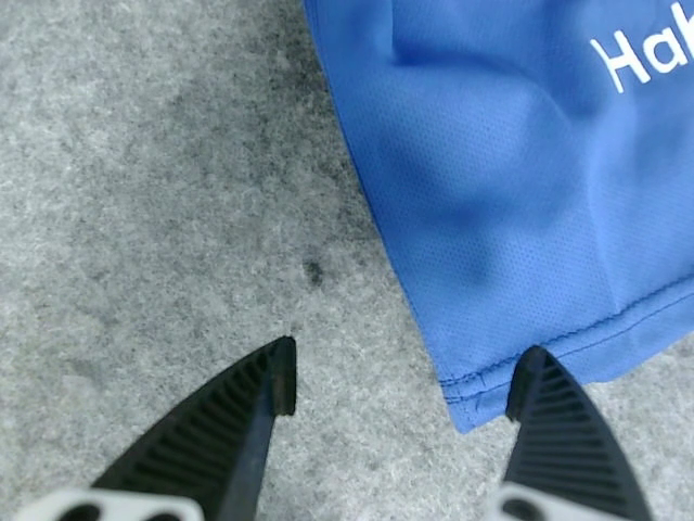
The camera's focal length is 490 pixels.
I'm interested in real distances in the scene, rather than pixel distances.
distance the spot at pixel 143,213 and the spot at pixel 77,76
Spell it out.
Two inches

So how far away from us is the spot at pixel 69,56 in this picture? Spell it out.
Six inches

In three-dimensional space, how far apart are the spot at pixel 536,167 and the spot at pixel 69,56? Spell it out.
Six inches

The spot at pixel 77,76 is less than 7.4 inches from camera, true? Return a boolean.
True

